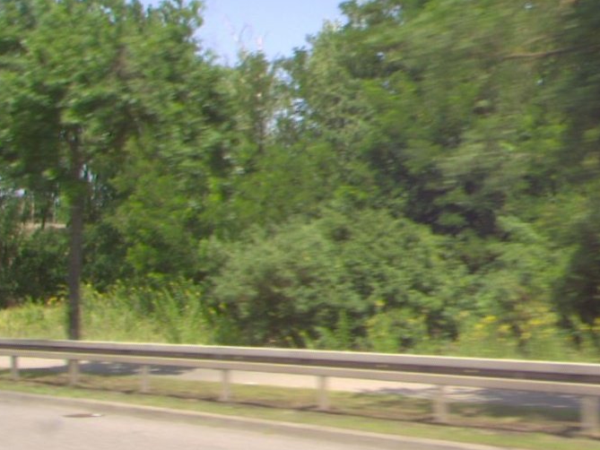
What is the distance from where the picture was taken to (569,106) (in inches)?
340

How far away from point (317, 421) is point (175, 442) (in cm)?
160

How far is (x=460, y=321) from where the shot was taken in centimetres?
1810

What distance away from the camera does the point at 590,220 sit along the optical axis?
15692mm

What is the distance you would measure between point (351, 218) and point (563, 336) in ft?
23.9

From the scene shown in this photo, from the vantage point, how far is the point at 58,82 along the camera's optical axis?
15451 mm

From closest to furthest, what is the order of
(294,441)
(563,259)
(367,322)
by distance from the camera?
(294,441) < (563,259) < (367,322)

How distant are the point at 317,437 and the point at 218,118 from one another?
30.5 feet

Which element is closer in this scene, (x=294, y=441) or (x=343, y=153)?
(x=294, y=441)

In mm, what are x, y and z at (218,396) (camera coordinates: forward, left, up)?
(13215, 1133, -2406)

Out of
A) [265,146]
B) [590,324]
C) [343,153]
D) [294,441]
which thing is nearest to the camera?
[294,441]

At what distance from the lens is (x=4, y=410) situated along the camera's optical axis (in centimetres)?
1379

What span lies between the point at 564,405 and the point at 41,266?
3944 cm

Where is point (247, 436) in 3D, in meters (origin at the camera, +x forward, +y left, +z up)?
(10.55, 0.58, -2.38)

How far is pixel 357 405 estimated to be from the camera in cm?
1182

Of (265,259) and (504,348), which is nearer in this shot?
(504,348)

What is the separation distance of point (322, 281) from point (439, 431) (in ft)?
32.5

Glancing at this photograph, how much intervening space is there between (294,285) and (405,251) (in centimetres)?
261

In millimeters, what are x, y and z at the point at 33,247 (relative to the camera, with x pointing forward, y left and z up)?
(45191, 12127, -1150)

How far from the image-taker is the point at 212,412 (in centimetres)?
1183

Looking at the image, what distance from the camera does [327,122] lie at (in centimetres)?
2590

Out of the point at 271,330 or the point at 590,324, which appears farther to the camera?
the point at 271,330

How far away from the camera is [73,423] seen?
39.8 feet
